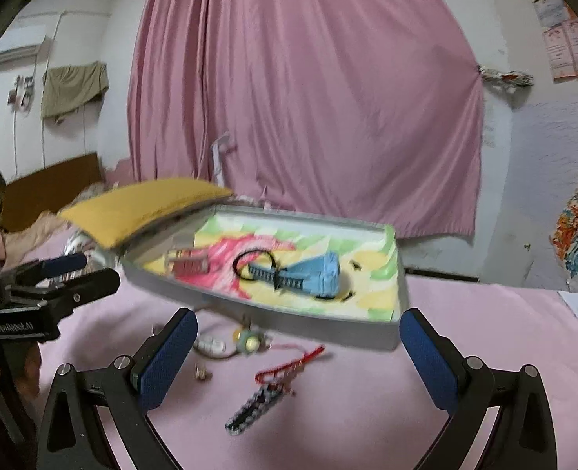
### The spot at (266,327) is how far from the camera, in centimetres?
Its depth is about 21.8 centimetres.

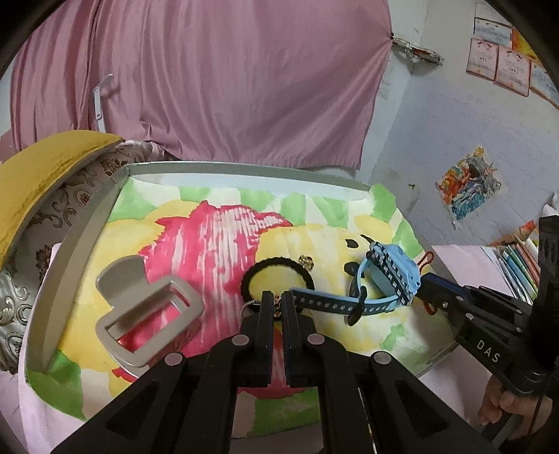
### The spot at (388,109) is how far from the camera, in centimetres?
Its depth is about 103.8 centimetres.

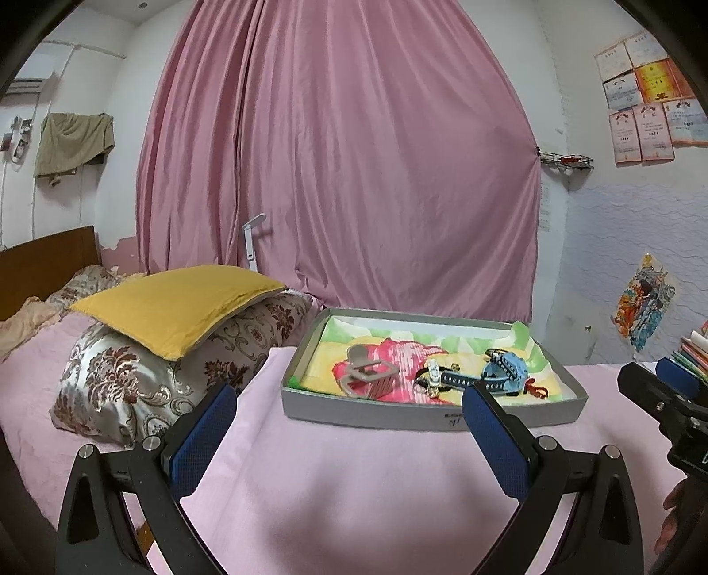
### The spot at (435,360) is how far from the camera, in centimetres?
Its depth is about 35.3 centimetres.

